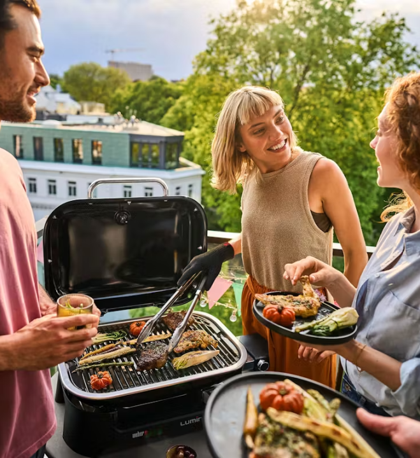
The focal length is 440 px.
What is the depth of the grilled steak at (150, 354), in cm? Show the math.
Edges: (137, 357), (167, 357)
Physical size ~ 11.3 cm
Size in the image = 167 - 137 = 30 px
Depth = focal length * physical size / size in the image = 440 * 11.3 / 30 = 165.7 cm
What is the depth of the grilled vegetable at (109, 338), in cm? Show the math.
Edges: (92, 339), (126, 333)
Physical size ~ 14.8 cm
Size in the image = sqrt((126 - 92)**2 + (339 - 333)**2) = 35 px
Depth = focal length * physical size / size in the image = 440 * 14.8 / 35 = 186.1 cm
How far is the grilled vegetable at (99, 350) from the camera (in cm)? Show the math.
Edges: (81, 359), (121, 341)
Physical size ~ 17.8 cm
Size in the image = sqrt((121 - 81)**2 + (359 - 341)**2) = 44 px
Depth = focal length * physical size / size in the image = 440 * 17.8 / 44 = 178.0 cm
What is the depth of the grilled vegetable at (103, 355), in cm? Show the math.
Edges: (78, 363), (134, 348)
Physical size ~ 22.8 cm
Size in the image = sqrt((134 - 78)**2 + (363 - 348)**2) = 58 px
Depth = focal length * physical size / size in the image = 440 * 22.8 / 58 = 173.0 cm
